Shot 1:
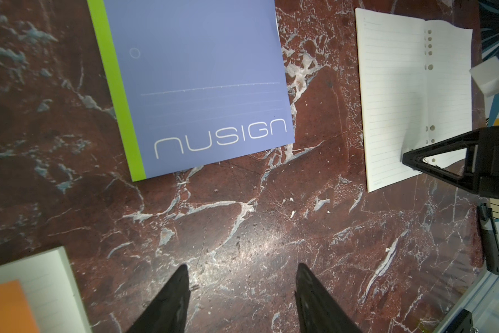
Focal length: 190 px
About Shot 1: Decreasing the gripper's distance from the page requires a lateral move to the right.
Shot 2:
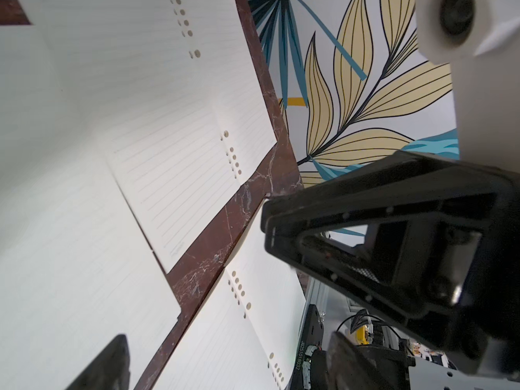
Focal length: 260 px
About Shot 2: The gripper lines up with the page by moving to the left.
